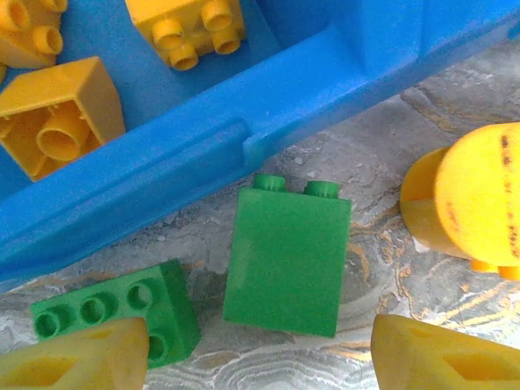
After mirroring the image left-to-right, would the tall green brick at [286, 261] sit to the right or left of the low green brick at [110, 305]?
Left

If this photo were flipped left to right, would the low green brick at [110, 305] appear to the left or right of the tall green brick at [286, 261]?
Right

